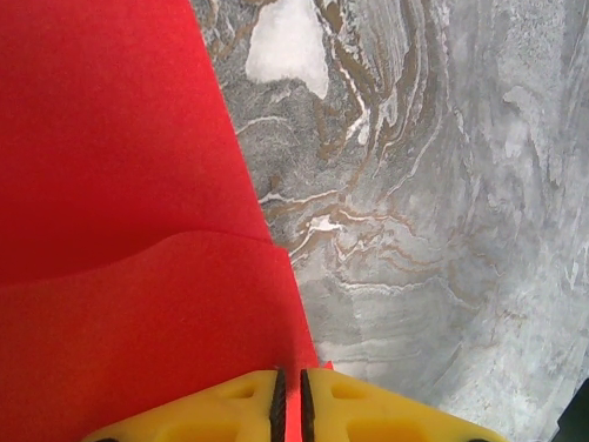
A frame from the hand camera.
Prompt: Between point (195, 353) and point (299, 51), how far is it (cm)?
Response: 5.5

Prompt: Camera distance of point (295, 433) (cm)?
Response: 10.3

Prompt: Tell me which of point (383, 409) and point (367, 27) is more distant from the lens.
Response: point (367, 27)

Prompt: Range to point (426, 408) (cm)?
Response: 7.2

